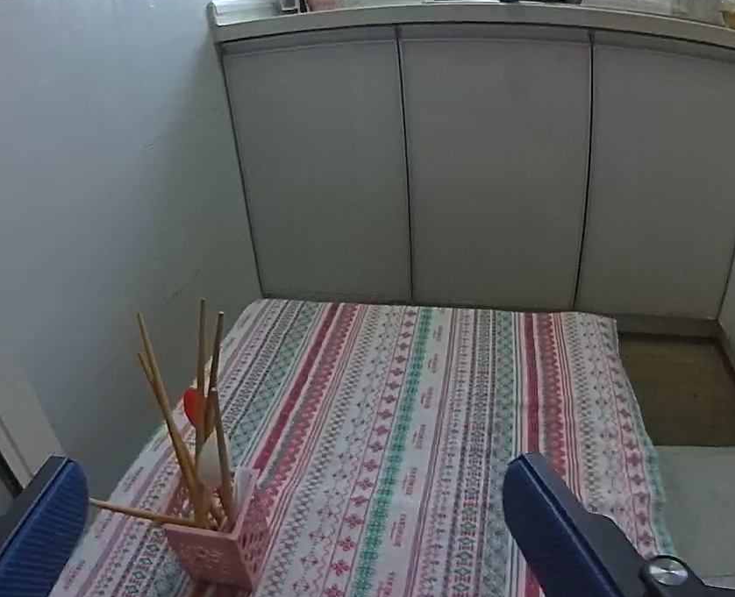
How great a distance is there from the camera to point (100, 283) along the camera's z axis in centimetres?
79.6

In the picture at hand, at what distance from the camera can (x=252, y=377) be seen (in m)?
0.748

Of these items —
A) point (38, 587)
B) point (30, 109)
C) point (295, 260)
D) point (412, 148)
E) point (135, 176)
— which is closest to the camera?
point (38, 587)

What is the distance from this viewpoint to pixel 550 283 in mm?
1252

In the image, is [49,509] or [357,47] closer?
[49,509]

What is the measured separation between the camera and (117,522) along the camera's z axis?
1.700ft

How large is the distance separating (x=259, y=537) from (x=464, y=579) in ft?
0.664

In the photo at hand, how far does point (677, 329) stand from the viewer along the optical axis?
4.060ft

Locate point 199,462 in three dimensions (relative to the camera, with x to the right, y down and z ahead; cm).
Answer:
(-14.1, 14.1, 43.1)

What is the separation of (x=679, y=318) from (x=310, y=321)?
3.155 feet

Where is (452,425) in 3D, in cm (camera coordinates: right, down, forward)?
(10.6, 15.5, 64.9)

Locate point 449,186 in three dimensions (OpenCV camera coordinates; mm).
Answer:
(186, -249, 1183)

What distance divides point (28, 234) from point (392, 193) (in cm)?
79.8

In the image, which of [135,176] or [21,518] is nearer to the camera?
[21,518]

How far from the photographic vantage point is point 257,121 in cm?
119.3

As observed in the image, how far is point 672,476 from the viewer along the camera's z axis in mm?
909

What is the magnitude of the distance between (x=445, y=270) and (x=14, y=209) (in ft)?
3.129

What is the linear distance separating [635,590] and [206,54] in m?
1.208

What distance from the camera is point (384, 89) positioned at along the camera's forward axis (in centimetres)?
110.1

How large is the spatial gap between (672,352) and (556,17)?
0.849m

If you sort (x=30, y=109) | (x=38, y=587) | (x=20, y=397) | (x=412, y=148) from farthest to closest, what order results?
(x=412, y=148)
(x=30, y=109)
(x=20, y=397)
(x=38, y=587)

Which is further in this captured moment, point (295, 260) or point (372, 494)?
point (295, 260)

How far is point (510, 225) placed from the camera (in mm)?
1200
